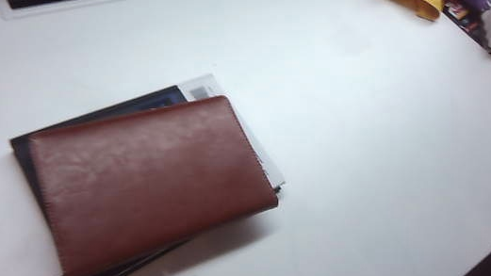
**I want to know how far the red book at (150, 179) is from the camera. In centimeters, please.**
approximately 43.5 cm

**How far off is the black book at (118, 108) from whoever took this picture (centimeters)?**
approximately 49.4 cm

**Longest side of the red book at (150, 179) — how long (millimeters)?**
approximately 220 mm

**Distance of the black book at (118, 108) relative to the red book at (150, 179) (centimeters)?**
approximately 10.8 cm

